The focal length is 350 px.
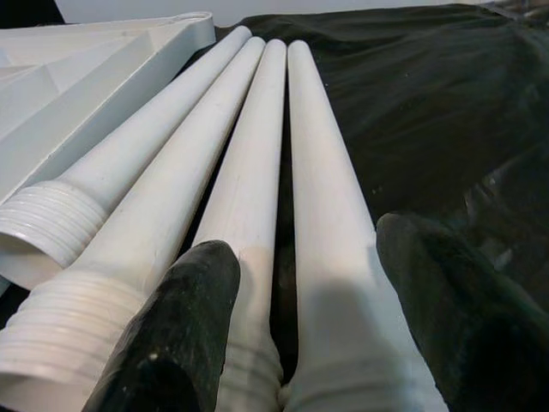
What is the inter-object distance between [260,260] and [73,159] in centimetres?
12.5

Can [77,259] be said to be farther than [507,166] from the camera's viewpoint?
No

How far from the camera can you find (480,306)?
0.059 m

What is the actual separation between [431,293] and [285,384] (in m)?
0.060

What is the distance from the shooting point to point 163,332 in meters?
0.061

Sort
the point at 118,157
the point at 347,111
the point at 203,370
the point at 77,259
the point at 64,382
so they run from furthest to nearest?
1. the point at 347,111
2. the point at 118,157
3. the point at 77,259
4. the point at 64,382
5. the point at 203,370

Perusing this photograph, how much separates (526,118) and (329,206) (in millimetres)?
201

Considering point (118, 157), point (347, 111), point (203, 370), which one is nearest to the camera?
point (203, 370)

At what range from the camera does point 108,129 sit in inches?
8.64

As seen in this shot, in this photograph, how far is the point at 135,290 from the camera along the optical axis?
0.114 metres

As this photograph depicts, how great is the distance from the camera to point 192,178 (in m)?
0.179

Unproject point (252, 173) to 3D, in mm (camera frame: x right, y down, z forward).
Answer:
(-10, -14, 179)

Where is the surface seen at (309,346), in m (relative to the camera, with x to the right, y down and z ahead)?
(0.012, 0.044, 0.106)

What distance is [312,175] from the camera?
0.577 ft

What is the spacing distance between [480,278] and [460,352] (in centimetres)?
1.4

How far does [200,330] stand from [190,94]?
0.227 m

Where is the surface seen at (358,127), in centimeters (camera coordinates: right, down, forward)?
(6.4, -5.4, 25.6)

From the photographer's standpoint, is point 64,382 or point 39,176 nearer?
point 64,382

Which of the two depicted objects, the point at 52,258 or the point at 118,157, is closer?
the point at 52,258

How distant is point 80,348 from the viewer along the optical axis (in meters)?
0.096

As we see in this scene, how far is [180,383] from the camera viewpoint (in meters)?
0.059

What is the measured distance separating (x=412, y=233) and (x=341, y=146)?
128 mm

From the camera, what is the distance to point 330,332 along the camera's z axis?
105mm
